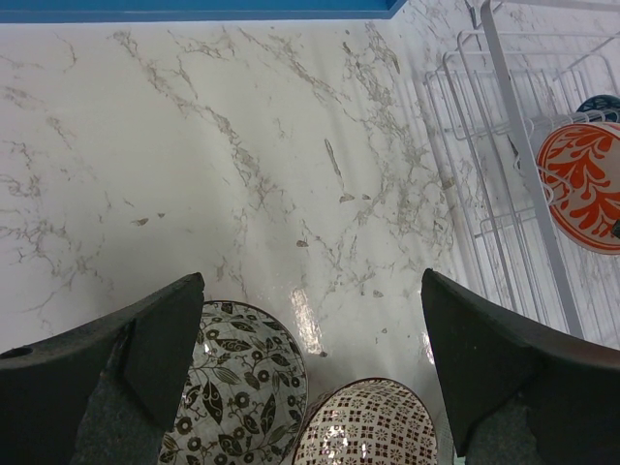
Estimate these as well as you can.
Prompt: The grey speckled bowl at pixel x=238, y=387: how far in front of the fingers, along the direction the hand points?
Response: The grey speckled bowl at pixel x=238, y=387 is 0.8 cm ahead.

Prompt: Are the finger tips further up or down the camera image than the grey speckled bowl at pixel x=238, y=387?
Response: The finger tips are further up in the camera image.

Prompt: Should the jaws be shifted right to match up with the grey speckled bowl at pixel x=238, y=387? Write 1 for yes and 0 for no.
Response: 0

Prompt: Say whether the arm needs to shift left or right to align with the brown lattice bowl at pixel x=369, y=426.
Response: Should be right.

